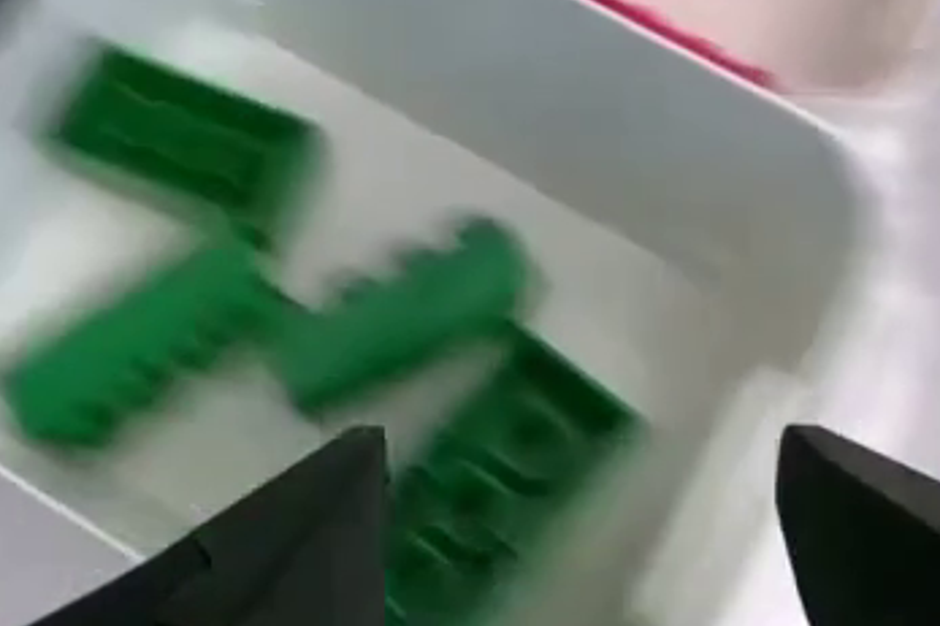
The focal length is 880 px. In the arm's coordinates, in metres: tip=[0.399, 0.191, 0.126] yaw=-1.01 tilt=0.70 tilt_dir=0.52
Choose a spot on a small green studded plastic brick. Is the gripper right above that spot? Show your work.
Small green studded plastic brick: at (93, 375)
Going straight down, the gripper lands at: (534, 532)
Gap right in the picture ≈ -0.098 m
Gap up in the picture ≈ 0.036 m
Picture right, in the arm's axes = (cos(yaw), sin(yaw)) = (cos(-1.01), sin(-1.01)) = (0.532, -0.847)
Picture up, in the arm's axes = (-sin(yaw), cos(yaw)) = (0.847, 0.532)
Move = gap right × picture right + gap up × picture up = -0.098 × (0.532, -0.847) + 0.036 × (0.847, 0.532) = (-0.022, 0.102) m
Goal = tip + move = (0.399, 0.191) + (-0.022, 0.102) = (0.377, 0.293) m
Distance to move = √((-0.022)² + 0.102²) = 0.104 m
Lined up (within 0.02 m)? 0.104 ≥ 0.02, so no
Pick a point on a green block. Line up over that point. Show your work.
Green block: at (158, 128)
Going straight down, the gripper lands at: (534, 532)
Gap right in the picture ≈ -0.092 m
Gap up in the picture ≈ 0.102 m
Picture right, in the arm's axes = (cos(yaw), sin(yaw)) = (cos(-1.01), sin(-1.01)) = (0.532, -0.847)
Picture up, in the arm's axes = (-sin(yaw), cos(yaw)) = (0.847, 0.532)
Move = gap right × picture right + gap up × picture up = -0.092 × (0.532, -0.847) + 0.102 × (0.847, 0.532) = (0.037, 0.132) m
Goal = tip + move = (0.399, 0.191) + (0.037, 0.132) = (0.436, 0.323) m
Distance to move = √(0.037² + 0.132²) = 0.137 m
Lined up before moving (within 0.02 m)? 0.137 ≥ 0.02, so no
